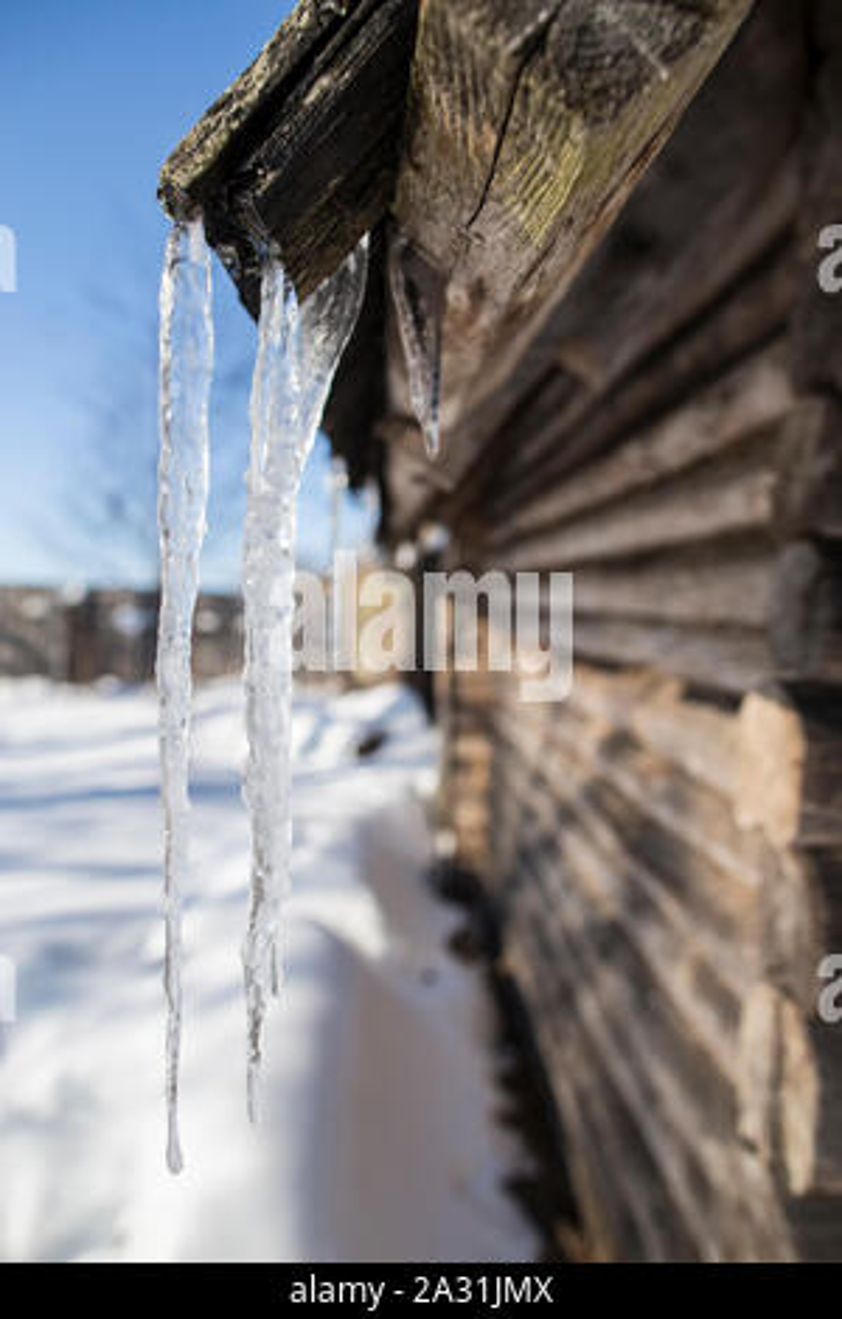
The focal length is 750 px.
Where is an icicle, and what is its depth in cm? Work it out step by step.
Position in the image: (183, 582)
Opposite edges: (175, 1171), (200, 220)
Size in the image = sqrt((200 - 175)^2 + (1171 - 220)^2) = 951 px
True size: about 48.4 cm
Distance = focal length * true size / size in the image = 750 * 48.4 / 951 = 38.2 cm
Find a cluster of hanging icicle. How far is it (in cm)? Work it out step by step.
Position in the image: (268, 582)
Opposite edges: (175, 1171), (268, 253)
Size in the image = sqrt((268 - 175)^2 + (1171 - 253)^2) = 923 px
True size: about 49.5 cm
Distance = focal length * true size / size in the image = 750 * 49.5 / 923 = 40.2 cm
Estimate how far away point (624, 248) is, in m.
0.57
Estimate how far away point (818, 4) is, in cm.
45.5
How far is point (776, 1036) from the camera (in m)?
0.52
